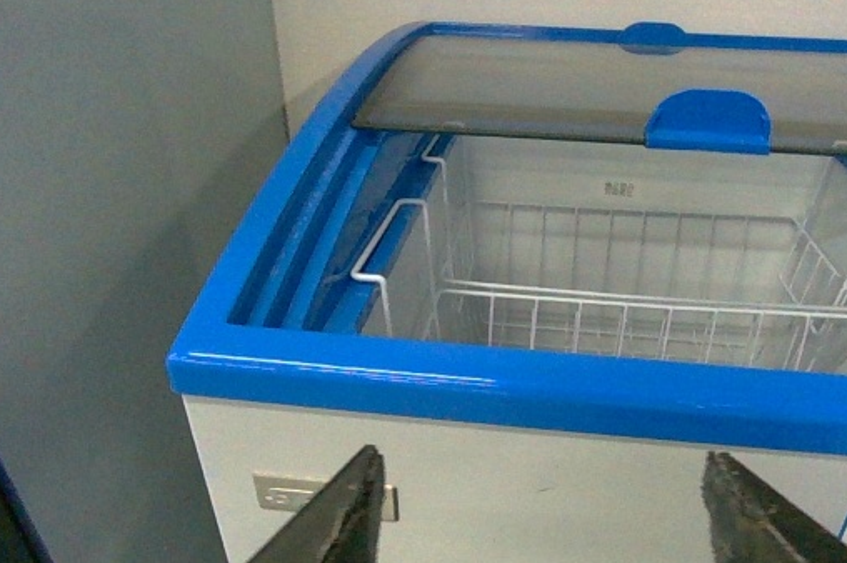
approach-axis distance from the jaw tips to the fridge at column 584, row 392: 15.0 cm
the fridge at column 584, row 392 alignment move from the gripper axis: right 3.4 cm, then down 9.1 cm
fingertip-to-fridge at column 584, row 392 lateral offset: right 3.4 cm
